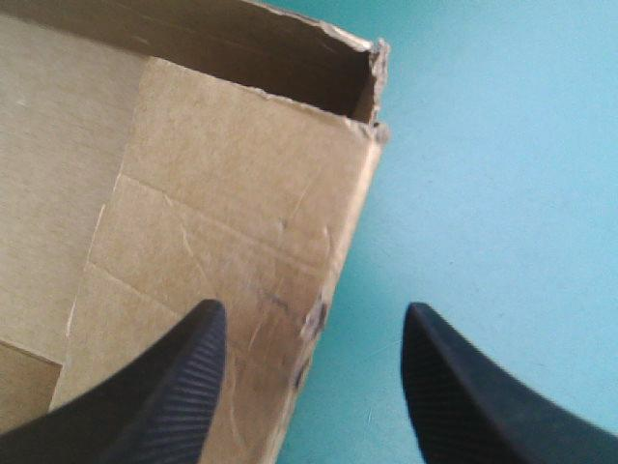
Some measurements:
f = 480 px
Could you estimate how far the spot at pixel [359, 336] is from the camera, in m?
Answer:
Around 0.268m.
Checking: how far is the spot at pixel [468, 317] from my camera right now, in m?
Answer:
Around 0.264m.
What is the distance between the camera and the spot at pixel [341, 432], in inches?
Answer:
Around 10.4in.
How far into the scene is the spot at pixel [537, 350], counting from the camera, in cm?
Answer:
Around 25.9cm.
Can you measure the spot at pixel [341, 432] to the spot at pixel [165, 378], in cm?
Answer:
Around 20.9cm.
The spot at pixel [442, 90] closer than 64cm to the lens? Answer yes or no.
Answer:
Yes.
